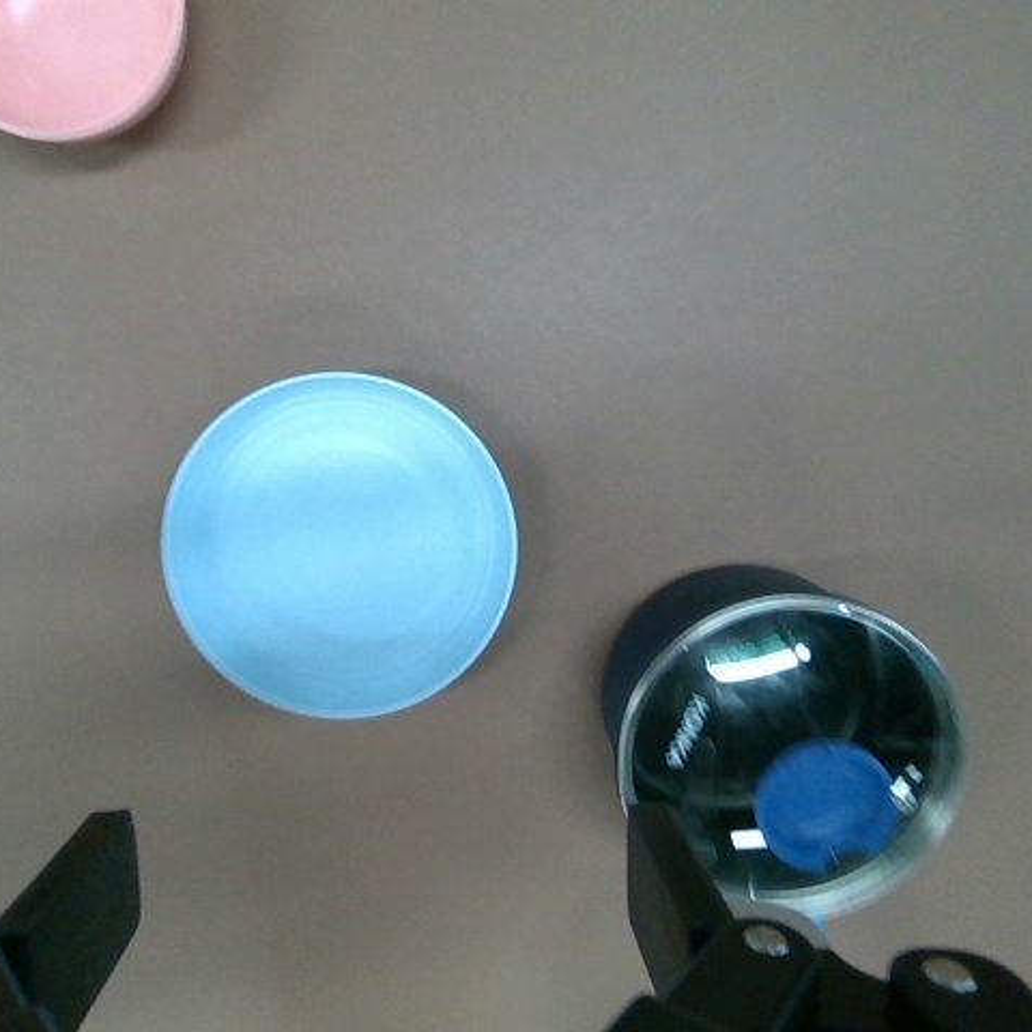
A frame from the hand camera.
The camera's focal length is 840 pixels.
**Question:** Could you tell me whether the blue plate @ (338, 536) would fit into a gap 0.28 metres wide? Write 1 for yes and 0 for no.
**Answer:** 1

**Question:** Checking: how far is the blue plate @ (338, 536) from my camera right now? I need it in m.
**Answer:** 0.489 metres

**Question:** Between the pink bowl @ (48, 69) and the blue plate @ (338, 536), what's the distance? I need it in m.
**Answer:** 0.296 metres

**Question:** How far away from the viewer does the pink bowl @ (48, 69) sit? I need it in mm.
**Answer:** 441 millimetres

